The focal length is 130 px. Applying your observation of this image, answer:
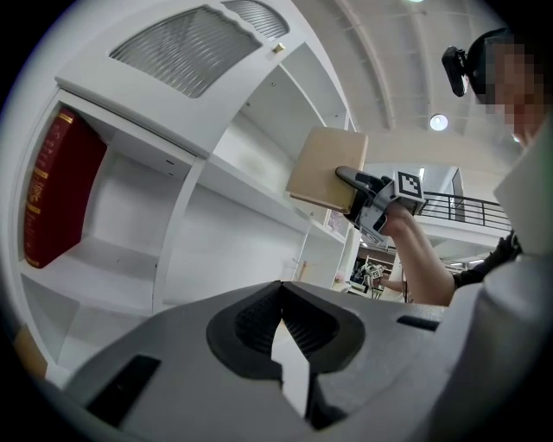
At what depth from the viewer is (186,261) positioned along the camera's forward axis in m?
0.355

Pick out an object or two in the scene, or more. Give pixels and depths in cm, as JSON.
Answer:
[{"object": "book", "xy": [327, 168], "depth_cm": 28.7}]

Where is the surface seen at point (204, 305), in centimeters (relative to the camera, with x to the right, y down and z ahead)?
(-4.4, 5.2, 6.4)

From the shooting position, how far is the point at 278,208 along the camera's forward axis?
330 mm

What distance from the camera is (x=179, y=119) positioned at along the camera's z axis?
11.5cm

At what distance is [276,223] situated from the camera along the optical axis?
23.82 inches

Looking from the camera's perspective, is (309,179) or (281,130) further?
(281,130)

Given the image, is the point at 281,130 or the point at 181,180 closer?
the point at 181,180

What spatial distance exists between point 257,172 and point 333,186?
327 mm

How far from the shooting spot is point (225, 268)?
45.6 centimetres

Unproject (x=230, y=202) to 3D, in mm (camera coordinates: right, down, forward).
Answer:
(-167, -60, 438)

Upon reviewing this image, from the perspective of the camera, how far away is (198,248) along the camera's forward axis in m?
0.380

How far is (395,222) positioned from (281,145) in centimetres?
52.4

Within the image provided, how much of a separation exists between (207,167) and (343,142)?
318 millimetres

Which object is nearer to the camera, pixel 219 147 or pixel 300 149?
pixel 219 147

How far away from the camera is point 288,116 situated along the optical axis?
1.230 ft

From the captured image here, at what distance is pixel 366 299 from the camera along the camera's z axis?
65 mm

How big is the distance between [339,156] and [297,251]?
23.35 inches
